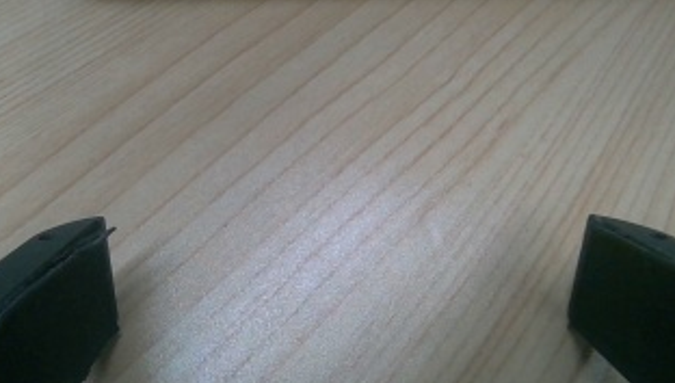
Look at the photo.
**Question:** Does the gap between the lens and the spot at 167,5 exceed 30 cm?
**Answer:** no

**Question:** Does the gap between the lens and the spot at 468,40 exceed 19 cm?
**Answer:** no

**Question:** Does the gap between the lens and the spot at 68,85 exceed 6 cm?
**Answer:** yes

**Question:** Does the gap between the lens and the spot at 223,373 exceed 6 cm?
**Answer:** yes

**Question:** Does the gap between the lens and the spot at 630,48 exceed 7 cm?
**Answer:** yes

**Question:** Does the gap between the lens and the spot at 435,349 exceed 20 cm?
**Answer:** no

